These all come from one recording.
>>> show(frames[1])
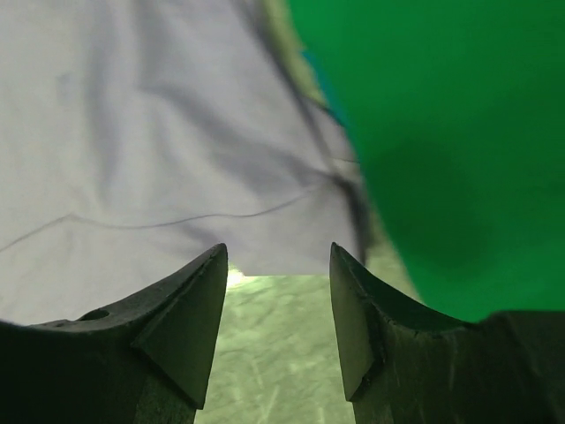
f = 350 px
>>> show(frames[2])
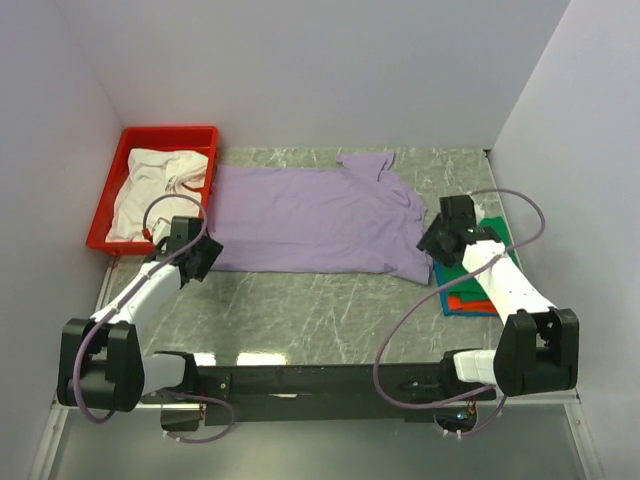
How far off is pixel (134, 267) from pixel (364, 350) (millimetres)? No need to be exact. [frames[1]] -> ~256 millimetres
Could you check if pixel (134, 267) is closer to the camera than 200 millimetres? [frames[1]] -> no
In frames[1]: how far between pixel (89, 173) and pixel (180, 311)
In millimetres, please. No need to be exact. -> ~227 millimetres
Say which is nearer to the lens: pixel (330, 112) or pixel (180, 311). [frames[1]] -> pixel (180, 311)
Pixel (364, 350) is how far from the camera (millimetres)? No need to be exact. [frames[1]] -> ~78 millimetres
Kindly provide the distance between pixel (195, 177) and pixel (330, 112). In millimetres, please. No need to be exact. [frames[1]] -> ~106 millimetres
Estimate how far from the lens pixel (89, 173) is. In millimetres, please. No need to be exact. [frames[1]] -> ~268 millimetres
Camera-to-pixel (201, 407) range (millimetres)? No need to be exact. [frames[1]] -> ~111 millimetres
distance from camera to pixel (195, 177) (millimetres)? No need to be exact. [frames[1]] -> ~247 millimetres
